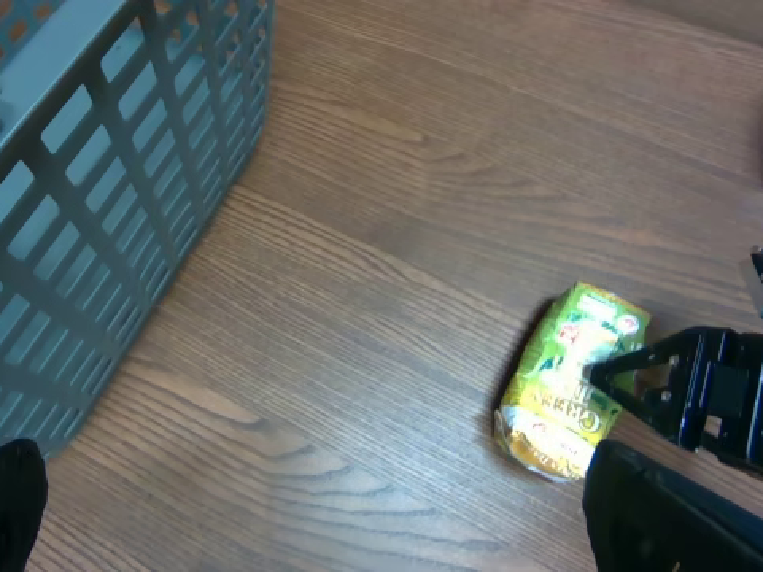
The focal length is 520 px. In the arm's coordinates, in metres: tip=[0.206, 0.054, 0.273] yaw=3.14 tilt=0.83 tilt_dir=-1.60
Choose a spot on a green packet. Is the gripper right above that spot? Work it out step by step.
Green packet: pixel (555, 415)
Spot straight below the gripper: (291, 484)
Gap right in the image: about 0.174 m
Gap up in the image: about 0.043 m
Image right, in the arm's axes = (cos(yaw), sin(yaw)) = (cos(3.14), sin(3.14)) = (-1.000, 0.002)
Image up, in the arm's axes = (-sin(yaw), cos(yaw)) = (-0.002, -1.000)
Move = gap right * image right + gap up * image up = 0.174 * (-1.000, 0.002) + 0.043 * (-0.002, -1.000) = (-0.174, -0.043) m
Goal = tip + move = (0.206, 0.054) + (-0.174, -0.043) = (0.032, 0.011) m
Distance to move = sqrt((-0.174)^2 + (-0.043)^2) = 0.179 m
Lined up (within 0.02 m)? 0.179 >= 0.02, so no
